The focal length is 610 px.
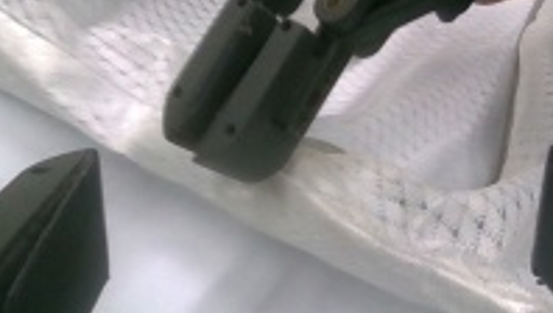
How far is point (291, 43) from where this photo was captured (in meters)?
0.138

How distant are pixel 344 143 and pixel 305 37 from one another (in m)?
0.093

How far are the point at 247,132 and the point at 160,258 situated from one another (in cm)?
7.3

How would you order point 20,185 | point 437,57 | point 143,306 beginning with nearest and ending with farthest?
point 20,185 → point 143,306 → point 437,57

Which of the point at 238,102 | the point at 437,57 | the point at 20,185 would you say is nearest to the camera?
the point at 20,185

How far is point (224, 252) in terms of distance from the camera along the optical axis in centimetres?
19.8

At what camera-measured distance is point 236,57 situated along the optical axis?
15.0 centimetres

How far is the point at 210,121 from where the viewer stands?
0.150 m

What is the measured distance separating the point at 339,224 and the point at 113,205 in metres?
0.082

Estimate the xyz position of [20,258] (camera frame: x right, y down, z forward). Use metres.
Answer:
(-0.030, 0.012, 0.071)

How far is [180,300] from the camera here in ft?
0.607

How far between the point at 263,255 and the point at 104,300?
5.1cm

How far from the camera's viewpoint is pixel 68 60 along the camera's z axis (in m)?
0.208

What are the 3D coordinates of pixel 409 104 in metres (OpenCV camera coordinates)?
(0.054, -0.021, 0.248)

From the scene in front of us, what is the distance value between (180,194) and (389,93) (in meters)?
0.097

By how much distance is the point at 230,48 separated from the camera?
149 millimetres

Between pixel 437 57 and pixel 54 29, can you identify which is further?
pixel 437 57

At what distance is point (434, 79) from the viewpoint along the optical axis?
261 millimetres

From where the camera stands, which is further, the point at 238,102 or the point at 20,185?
the point at 238,102

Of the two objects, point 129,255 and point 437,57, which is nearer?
point 129,255

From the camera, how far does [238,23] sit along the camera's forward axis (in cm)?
15.1

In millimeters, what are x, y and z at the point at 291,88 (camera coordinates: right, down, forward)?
(3, -16, 142)
